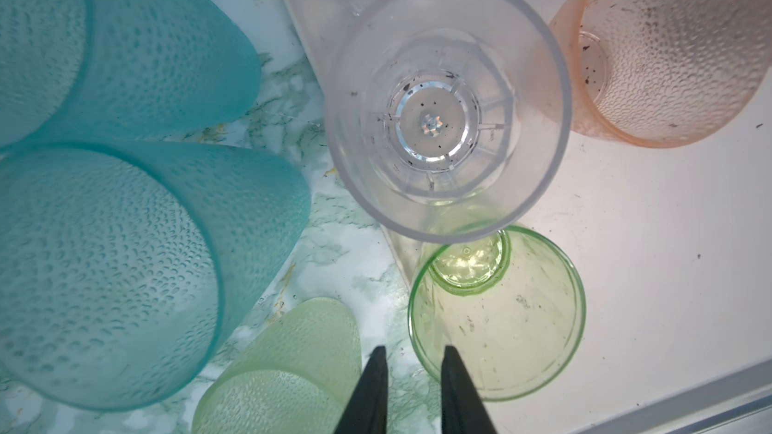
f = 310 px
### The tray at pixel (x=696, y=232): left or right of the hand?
Right.

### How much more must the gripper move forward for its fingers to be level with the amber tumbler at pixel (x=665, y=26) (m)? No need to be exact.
~0.10 m.

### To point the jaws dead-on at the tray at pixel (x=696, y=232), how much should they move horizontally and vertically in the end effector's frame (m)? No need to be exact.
0.19 m to the right and 0.03 m down.

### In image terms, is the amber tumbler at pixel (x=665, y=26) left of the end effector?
No.

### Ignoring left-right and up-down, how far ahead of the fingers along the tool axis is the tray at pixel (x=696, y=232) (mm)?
~105 mm.

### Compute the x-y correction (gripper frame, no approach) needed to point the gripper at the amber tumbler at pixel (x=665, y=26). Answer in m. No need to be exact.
0.12 m to the right and 0.08 m up.

